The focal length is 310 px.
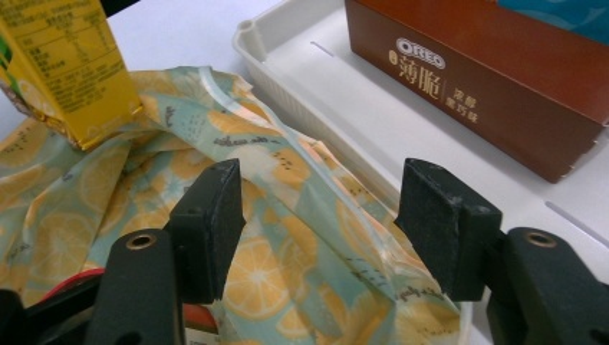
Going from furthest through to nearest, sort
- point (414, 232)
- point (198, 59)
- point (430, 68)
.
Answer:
point (198, 59) > point (430, 68) > point (414, 232)

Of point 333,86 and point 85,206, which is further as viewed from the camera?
point 333,86

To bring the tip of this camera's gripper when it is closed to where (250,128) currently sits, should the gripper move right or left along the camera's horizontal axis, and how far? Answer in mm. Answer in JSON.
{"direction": "left", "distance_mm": 37}

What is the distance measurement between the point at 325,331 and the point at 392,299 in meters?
0.04

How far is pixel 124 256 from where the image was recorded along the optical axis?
61mm

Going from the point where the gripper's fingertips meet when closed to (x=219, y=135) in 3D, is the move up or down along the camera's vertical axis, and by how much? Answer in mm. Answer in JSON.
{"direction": "up", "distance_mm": 25}

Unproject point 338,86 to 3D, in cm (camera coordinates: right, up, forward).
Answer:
(2.9, 7.2, 26.4)

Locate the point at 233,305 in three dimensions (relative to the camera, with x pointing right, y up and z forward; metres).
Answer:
(-0.042, -0.080, 0.187)

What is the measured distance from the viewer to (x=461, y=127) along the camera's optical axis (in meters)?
0.22

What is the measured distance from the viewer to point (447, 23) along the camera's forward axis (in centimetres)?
19.6

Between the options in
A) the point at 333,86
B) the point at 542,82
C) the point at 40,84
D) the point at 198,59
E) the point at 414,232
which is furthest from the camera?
the point at 198,59

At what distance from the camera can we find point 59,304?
6.0cm

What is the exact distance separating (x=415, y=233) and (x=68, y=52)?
0.532 feet

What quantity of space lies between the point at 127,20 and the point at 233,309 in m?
0.42

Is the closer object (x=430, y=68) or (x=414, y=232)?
(x=414, y=232)

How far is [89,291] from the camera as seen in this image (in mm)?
63

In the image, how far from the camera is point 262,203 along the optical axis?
21.3 cm

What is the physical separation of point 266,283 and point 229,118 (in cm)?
10.0

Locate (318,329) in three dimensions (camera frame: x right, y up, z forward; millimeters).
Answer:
(8, -85, 168)

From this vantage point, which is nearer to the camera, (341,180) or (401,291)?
(401,291)

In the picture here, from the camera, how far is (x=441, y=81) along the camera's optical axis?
0.678 feet

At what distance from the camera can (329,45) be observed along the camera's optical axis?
295mm

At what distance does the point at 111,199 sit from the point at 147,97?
0.11 m

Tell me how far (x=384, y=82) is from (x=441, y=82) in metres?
0.06

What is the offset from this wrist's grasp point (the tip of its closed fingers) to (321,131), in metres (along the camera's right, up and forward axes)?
(0.003, 0.034, 0.101)

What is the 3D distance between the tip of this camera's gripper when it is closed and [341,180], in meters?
0.08

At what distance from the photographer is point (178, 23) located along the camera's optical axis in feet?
1.26
